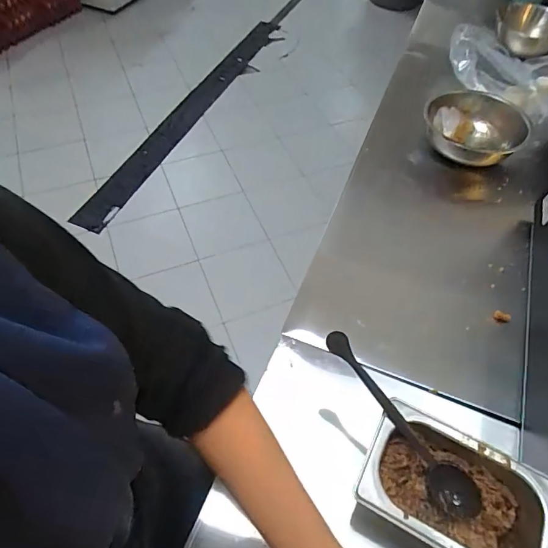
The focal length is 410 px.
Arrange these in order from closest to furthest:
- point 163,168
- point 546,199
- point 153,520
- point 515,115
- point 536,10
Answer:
point 153,520 < point 546,199 < point 515,115 < point 536,10 < point 163,168

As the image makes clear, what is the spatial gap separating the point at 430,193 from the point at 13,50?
8.073 ft

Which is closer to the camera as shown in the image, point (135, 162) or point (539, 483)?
point (539, 483)

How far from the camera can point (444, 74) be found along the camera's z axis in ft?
3.45

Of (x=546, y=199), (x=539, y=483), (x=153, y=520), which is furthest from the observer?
(x=546, y=199)

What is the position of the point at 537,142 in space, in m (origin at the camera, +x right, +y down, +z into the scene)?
(0.587, -0.293, 0.917)

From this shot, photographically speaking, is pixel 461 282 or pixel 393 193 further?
pixel 461 282

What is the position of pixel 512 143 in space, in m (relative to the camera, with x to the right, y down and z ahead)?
(0.474, -0.260, 0.816)

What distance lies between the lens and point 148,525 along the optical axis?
1.523ft

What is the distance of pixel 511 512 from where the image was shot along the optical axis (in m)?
0.42

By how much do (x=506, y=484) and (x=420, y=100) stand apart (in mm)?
683

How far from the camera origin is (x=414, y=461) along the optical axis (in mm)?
424

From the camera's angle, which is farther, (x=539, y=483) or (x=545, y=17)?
(x=545, y=17)

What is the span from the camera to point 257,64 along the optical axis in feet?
7.91

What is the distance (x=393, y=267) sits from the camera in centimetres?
138.4

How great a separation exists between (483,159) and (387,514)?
655 mm

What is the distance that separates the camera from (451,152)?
79.5cm

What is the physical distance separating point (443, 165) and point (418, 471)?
0.64 meters

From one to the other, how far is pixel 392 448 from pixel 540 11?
48.63 inches

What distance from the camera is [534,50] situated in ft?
3.34

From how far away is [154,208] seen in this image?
1863 mm

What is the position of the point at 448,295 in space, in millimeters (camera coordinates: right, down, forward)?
(558, 67, 1312)

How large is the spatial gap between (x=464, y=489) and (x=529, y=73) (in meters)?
0.86
